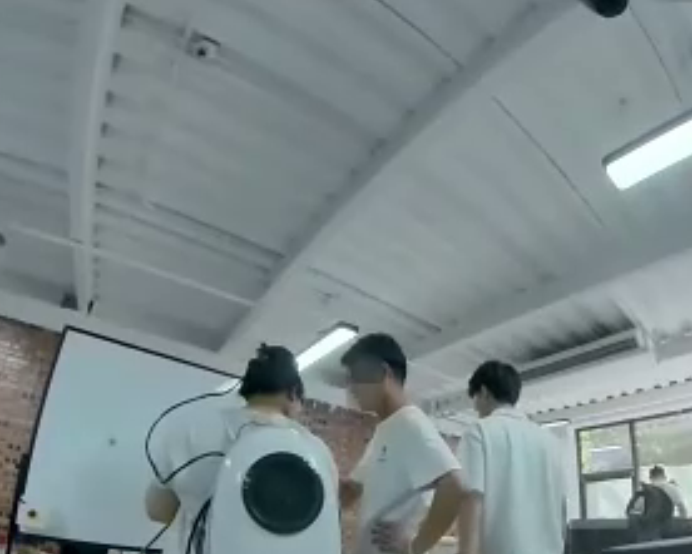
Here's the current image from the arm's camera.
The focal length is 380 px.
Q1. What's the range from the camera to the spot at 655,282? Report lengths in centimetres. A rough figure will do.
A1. 235

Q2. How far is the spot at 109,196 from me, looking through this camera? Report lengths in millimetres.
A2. 2447

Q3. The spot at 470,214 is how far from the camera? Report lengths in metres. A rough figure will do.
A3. 2.26

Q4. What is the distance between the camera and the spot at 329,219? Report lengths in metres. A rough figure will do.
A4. 2.28

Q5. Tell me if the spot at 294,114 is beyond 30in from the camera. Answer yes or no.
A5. yes

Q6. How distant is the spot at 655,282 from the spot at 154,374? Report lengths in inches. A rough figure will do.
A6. 128

